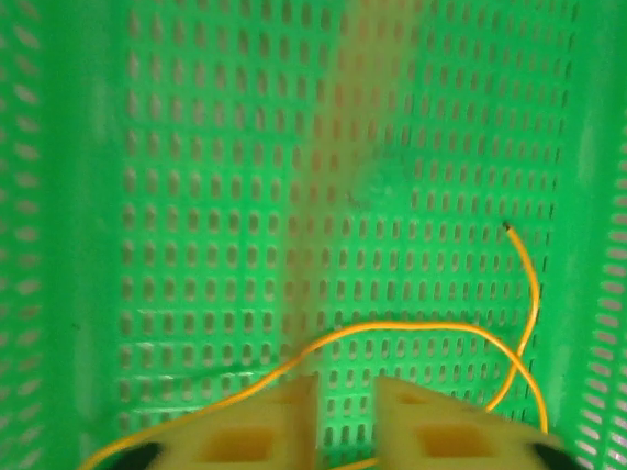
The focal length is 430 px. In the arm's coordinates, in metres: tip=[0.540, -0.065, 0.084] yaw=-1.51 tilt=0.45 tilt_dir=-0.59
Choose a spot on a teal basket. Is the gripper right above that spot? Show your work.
Teal basket: pixel (158, 91)
Where the gripper would land: (294, 315)
Offset right in the image ≈ -0.042 m
Offset up in the image ≈ 0.076 m
Image right, in the arm's axes = (cos(yaw), sin(yaw)) = (cos(-1.51), sin(-1.51)) = (0.061, -0.998)
Image up, in the arm's axes = (-sin(yaw), cos(yaw)) = (0.998, 0.061)
Move = offset right · image right + offset up · image up = -0.042 · (0.061, -0.998) + 0.076 · (0.998, 0.061) = (0.073, 0.047) m
Goal = tip + move = (0.540, -0.065) + (0.073, 0.047) = (0.613, -0.018) m
Distance to move = √(0.073² + 0.047²) = 0.087 m
Lined up (within 0.02 m)? 0.087 ≥ 0.02, so no
